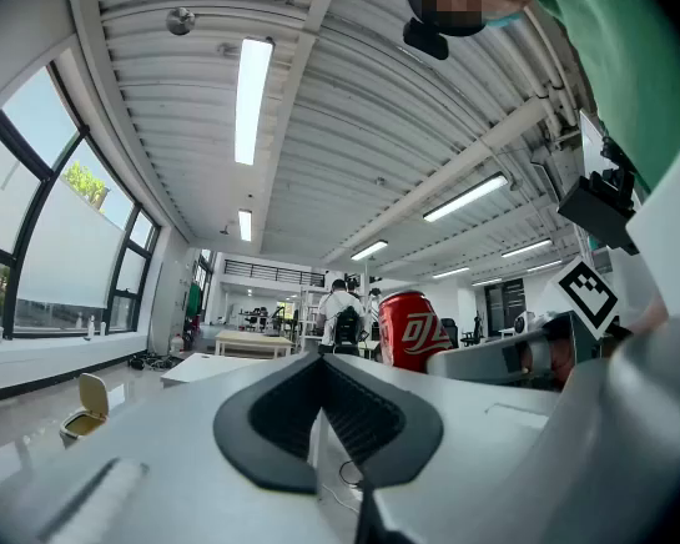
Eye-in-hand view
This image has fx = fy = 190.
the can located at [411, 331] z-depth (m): 0.17
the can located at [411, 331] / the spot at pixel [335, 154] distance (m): 2.27
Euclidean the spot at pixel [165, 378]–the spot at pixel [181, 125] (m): 2.38
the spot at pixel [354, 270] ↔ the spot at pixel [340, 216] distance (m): 2.26
